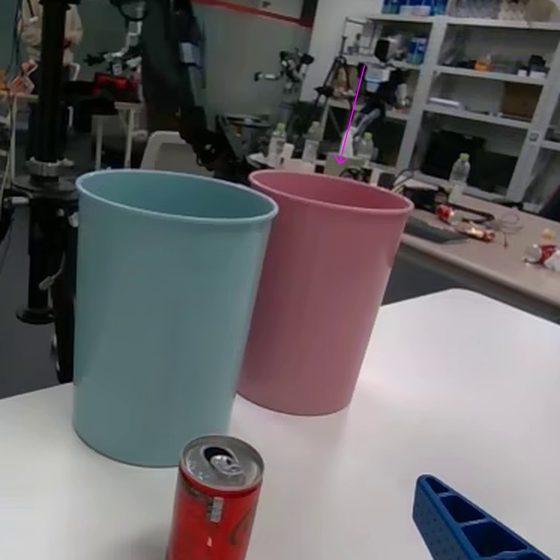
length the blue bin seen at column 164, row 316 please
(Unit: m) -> 0.269 m.
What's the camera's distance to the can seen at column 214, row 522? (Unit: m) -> 0.349 m.
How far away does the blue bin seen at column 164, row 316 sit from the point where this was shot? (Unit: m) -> 0.442 m.
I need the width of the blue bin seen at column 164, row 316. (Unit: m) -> 0.145 m.
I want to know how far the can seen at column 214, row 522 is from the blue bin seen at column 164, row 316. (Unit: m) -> 0.160 m.
